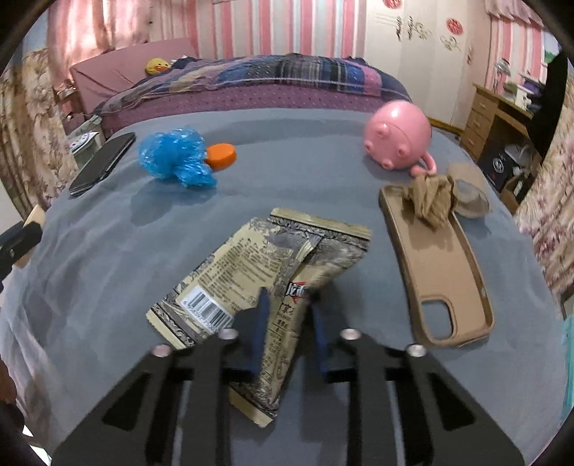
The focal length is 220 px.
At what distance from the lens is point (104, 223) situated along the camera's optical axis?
175mm

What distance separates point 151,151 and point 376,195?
0.733 feet

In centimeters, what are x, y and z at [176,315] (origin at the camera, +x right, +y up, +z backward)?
(-6.8, -4.9, -11.6)

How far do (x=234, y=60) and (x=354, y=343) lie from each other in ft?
8.387

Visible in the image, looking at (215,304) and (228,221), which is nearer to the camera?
(215,304)

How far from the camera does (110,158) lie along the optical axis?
9.71 inches

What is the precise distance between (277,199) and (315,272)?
0.303ft

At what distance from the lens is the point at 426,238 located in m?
0.157

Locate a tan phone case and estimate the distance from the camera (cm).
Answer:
(441, 272), 13.6 cm

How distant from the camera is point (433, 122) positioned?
1.926 m

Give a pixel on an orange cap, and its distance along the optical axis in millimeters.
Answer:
(221, 155), 229 millimeters

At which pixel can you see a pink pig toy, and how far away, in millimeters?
(398,138), 197 millimeters

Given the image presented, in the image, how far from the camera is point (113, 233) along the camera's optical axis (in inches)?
6.52

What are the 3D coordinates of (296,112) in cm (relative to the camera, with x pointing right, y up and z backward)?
(1.5, 20.5, -32.9)

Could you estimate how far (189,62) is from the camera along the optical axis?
1830mm

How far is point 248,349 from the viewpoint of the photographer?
0.070m

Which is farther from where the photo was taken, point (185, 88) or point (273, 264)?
point (185, 88)

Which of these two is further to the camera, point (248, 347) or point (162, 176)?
point (162, 176)

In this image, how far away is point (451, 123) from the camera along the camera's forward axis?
6.104 ft

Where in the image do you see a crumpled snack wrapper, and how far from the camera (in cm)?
[250,265], 13.8 cm

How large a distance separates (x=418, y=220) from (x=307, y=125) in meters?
0.204
